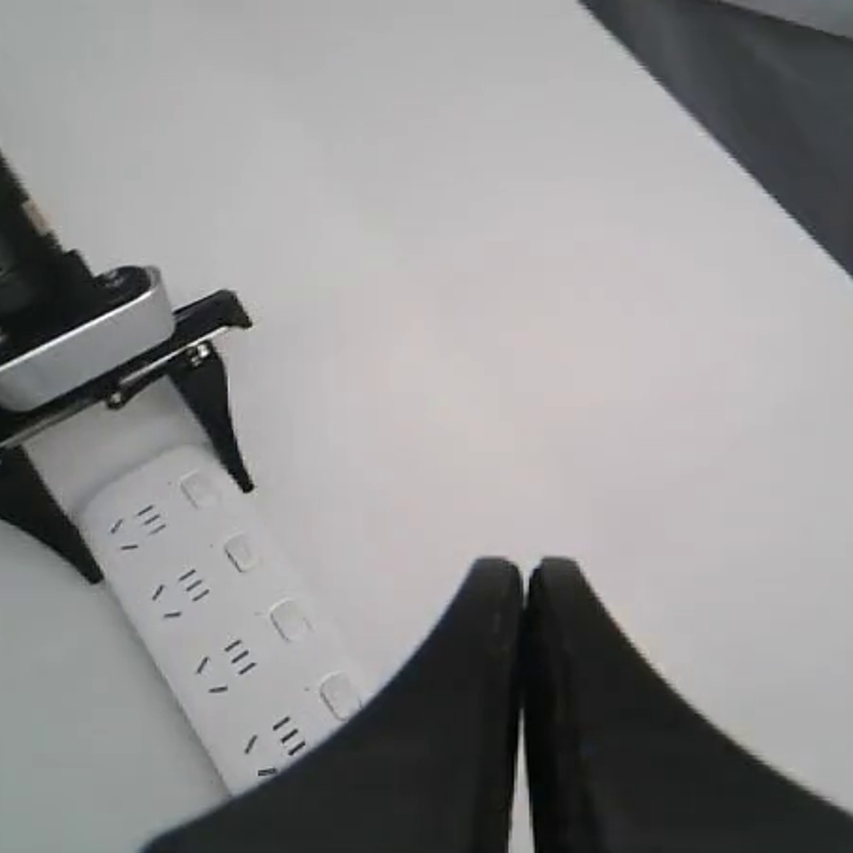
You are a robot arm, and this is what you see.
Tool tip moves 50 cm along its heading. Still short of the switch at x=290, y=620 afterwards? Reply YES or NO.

NO

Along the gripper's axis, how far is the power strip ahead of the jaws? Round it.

24 cm

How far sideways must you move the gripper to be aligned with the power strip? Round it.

11 cm to the left

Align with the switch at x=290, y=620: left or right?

left

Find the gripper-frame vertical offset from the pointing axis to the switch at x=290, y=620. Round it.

16 cm down

